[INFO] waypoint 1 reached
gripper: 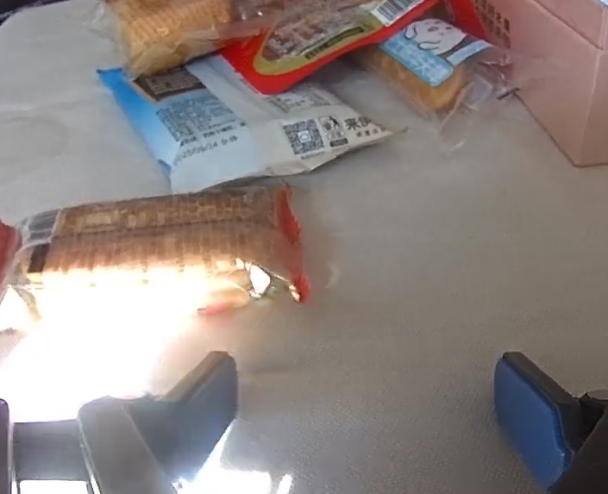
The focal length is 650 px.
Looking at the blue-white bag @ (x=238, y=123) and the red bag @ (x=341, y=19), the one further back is the red bag.
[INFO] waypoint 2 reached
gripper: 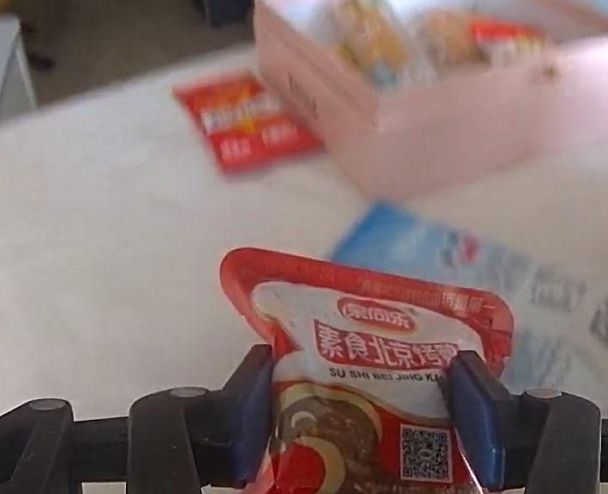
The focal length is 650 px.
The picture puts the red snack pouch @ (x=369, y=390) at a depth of 13.0 cm.
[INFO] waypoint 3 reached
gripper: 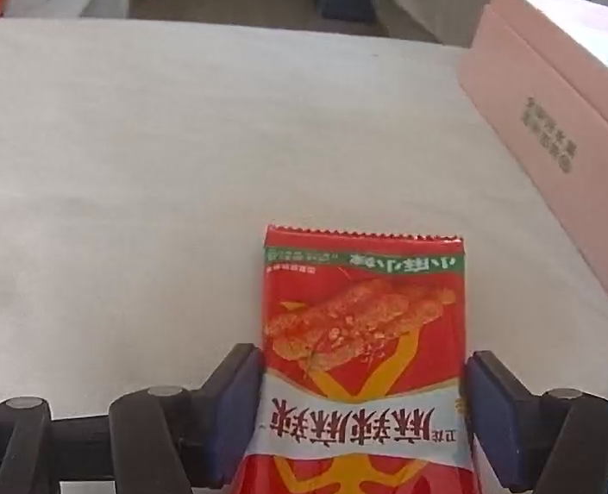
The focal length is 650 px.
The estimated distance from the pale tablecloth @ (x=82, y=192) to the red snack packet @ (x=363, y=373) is 12.4 cm.
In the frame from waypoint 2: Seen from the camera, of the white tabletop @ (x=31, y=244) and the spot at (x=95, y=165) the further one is the spot at (x=95, y=165).
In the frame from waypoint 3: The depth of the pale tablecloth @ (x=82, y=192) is 21.8 cm.
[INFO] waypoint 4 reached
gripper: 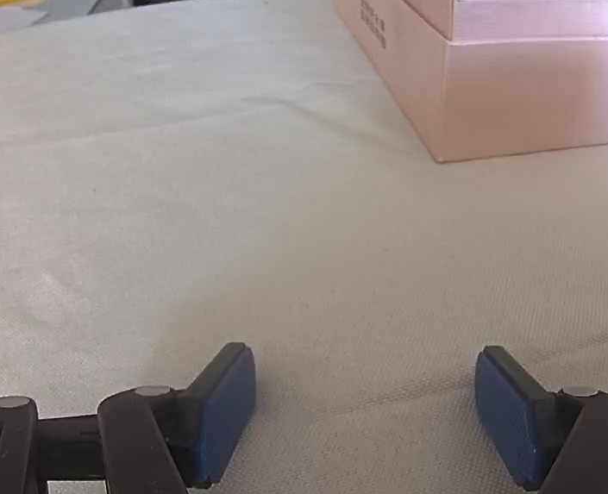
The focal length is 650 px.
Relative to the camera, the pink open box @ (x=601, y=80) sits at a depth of 23.0 cm.
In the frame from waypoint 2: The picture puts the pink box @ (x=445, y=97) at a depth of 31.0 cm.
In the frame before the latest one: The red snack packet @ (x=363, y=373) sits 15.0 cm from the camera.
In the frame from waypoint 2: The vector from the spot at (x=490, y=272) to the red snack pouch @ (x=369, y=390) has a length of 15.6 cm.
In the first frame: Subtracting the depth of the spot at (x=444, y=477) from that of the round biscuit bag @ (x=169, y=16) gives 13.2 cm.
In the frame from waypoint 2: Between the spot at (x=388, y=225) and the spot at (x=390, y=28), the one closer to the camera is the spot at (x=388, y=225).
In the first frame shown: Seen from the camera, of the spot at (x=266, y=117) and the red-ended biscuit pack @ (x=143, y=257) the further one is the spot at (x=266, y=117).
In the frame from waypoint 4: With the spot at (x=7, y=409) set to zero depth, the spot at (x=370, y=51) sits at 22.4 cm.
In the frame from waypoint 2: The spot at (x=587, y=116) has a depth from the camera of 35.4 cm.
